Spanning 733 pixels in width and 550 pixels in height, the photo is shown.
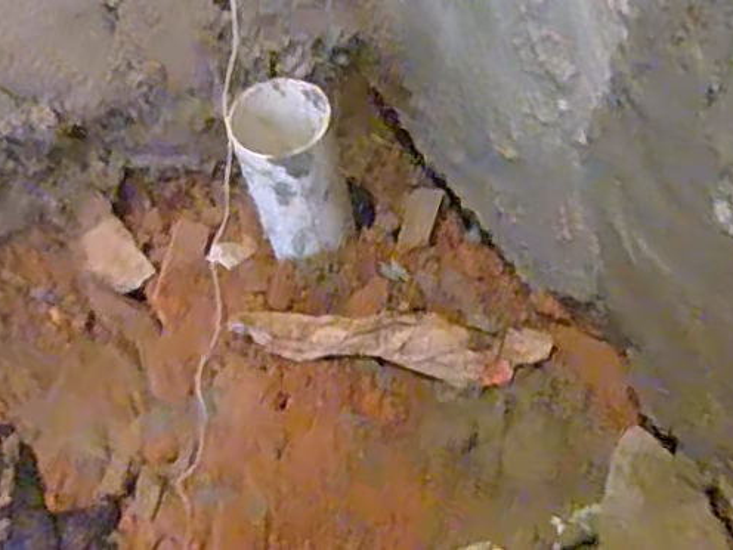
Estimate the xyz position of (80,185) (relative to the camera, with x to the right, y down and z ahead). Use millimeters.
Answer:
(-297, -93, 888)

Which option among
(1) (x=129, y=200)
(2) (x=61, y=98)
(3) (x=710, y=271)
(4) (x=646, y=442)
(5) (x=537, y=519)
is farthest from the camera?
(1) (x=129, y=200)

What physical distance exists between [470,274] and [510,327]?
0.071 metres

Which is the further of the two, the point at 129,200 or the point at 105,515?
the point at 129,200

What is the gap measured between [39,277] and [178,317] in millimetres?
163

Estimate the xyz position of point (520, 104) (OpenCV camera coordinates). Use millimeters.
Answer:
(121, -133, 648)

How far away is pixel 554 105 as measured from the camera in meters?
0.609

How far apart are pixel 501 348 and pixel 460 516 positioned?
0.537 feet

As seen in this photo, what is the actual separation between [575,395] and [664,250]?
256 millimetres

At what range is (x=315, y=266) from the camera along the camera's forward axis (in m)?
0.810

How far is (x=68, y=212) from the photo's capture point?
2.950 feet

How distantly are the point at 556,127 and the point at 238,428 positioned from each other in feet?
1.251

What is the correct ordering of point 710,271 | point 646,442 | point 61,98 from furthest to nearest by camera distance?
point 61,98 > point 646,442 > point 710,271

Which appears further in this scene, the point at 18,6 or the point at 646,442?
the point at 18,6

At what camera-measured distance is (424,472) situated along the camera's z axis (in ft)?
2.439

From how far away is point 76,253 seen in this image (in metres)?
0.915

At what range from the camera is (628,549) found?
0.607 metres

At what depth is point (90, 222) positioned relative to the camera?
912mm

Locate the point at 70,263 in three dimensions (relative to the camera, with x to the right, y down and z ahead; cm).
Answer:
(-31.5, -1.2, 91.0)

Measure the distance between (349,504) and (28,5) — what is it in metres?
0.513

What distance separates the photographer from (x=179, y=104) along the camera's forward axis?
2.824 ft

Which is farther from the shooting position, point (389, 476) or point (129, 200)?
point (129, 200)

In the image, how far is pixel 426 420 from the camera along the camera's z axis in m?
0.765
